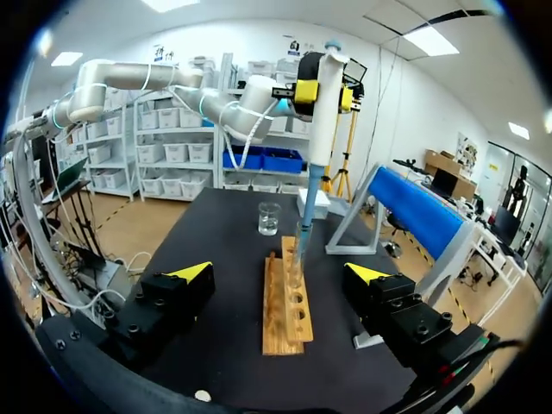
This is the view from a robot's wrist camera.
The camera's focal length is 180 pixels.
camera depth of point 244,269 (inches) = 16
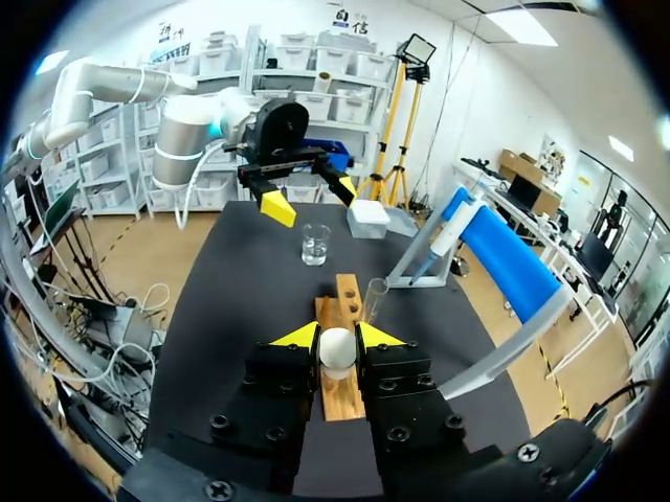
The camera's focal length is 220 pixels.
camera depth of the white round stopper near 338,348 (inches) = 4
